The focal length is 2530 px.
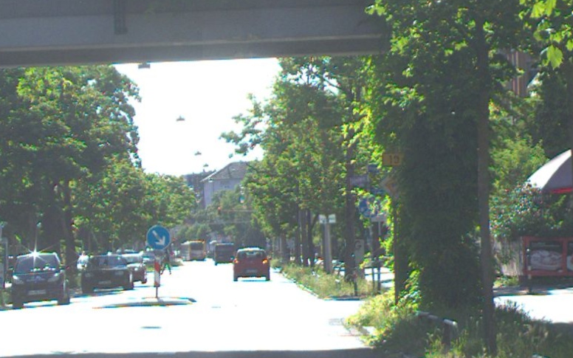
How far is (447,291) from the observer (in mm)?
38272

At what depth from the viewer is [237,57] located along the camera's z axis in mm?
42804

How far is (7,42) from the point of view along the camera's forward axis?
129 ft

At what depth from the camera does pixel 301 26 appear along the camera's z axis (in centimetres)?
3921

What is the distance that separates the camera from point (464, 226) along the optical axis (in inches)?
1499

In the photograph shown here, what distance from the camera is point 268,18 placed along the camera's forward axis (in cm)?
3924

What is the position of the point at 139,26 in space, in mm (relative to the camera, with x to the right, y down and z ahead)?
(-2263, -2334, 39126)

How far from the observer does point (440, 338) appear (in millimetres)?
33266

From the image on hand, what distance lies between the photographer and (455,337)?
31.3 m

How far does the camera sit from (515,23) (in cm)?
2687
